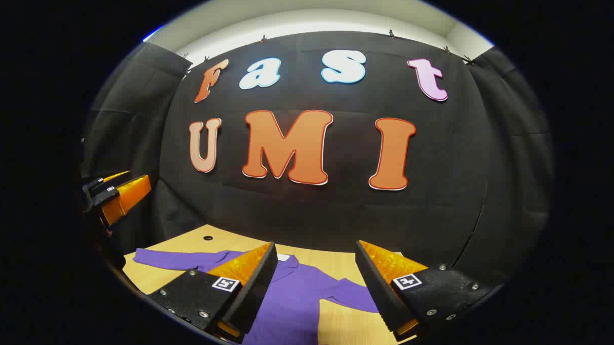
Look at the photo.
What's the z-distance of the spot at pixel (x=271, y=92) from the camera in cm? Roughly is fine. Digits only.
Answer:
58
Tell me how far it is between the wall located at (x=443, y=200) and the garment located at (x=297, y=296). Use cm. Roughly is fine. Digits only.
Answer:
72
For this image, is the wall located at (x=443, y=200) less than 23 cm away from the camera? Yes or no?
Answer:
no
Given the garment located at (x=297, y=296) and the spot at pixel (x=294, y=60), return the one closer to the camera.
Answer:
garment located at (x=297, y=296)
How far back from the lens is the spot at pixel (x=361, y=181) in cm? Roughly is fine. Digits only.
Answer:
58
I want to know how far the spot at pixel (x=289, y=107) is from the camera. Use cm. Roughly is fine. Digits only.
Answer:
57
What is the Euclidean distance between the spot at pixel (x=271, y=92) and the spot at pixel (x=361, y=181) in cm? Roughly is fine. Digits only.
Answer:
54
